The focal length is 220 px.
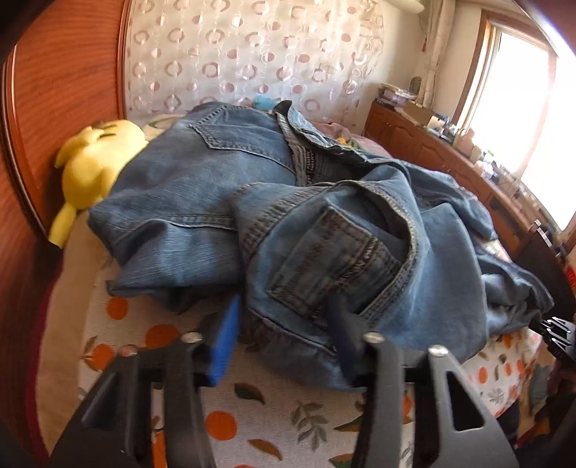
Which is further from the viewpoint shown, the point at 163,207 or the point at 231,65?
the point at 231,65

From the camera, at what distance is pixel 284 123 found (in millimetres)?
249

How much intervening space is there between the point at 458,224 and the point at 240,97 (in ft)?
6.277

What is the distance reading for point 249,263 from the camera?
11.3 centimetres

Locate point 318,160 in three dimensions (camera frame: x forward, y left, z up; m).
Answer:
(0.209, -0.034, 0.083)

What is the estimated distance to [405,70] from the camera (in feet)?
4.987

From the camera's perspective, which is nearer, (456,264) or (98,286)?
(98,286)

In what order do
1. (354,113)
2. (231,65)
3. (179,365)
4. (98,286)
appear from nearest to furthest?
(179,365)
(98,286)
(231,65)
(354,113)

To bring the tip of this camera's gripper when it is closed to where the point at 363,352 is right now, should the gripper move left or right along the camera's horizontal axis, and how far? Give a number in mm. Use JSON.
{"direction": "right", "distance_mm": 29}

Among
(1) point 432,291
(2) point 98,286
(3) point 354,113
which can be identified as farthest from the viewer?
(3) point 354,113

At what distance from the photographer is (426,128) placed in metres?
1.337

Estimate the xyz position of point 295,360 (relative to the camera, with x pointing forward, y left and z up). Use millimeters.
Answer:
(114, -6, -66)

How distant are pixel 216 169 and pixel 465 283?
23.2 centimetres

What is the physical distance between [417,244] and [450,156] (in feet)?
5.297

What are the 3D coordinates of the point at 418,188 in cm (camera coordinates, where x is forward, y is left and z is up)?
(26.3, -18.5, 7.6)

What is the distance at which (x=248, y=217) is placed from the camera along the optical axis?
117mm

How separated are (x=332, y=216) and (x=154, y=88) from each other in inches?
80.89

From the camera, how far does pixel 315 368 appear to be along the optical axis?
109 mm

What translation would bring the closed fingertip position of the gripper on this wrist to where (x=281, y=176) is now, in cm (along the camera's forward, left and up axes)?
(5.0, 0.2, 9.0)

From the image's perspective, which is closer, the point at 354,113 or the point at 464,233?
the point at 464,233

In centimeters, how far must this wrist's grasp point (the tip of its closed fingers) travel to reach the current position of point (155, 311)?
9.3

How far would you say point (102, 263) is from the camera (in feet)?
0.481

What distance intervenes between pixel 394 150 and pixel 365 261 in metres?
2.015

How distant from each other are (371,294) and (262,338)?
6.7 centimetres

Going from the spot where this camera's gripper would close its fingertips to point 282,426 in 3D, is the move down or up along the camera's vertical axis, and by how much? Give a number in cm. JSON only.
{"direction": "down", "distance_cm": 7.6}

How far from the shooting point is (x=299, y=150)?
0.210 meters

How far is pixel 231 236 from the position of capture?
12.6 centimetres
